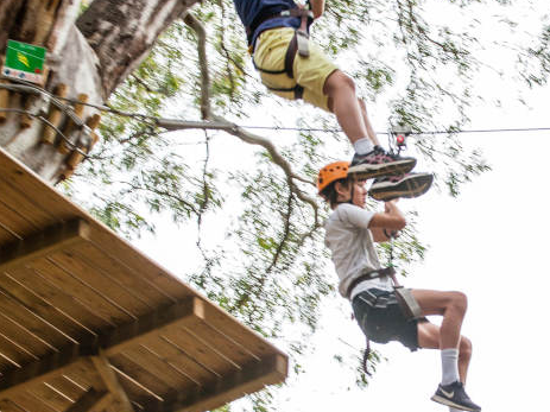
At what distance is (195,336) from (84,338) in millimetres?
554

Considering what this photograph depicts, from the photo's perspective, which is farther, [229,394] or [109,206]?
[109,206]

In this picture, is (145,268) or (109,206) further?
(109,206)

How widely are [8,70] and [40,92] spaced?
31 centimetres

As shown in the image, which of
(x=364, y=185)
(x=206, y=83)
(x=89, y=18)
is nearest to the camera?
(x=364, y=185)

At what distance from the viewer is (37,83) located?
663cm

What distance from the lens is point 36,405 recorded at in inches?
227

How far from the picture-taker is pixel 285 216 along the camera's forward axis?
1080 cm

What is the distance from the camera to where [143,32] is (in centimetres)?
790

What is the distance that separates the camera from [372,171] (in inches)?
207

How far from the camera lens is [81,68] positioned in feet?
23.1

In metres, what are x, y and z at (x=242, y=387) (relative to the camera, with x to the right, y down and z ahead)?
(-0.14, 0.83, 5.27)

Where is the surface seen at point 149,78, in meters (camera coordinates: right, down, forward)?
(-1.27, -1.29, 11.68)

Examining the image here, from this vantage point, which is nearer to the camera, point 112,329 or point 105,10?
point 112,329

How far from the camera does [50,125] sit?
244 inches

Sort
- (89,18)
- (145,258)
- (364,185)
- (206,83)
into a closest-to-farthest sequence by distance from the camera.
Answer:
(145,258), (364,185), (89,18), (206,83)

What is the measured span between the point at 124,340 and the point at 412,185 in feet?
4.76

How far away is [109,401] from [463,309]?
170cm

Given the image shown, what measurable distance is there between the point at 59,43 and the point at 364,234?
8.19 ft

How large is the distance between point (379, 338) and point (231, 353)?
731 mm

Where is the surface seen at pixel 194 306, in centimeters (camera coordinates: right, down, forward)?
(-33, 42, 481)

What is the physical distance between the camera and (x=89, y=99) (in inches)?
275

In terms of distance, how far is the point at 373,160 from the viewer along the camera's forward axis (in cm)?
529
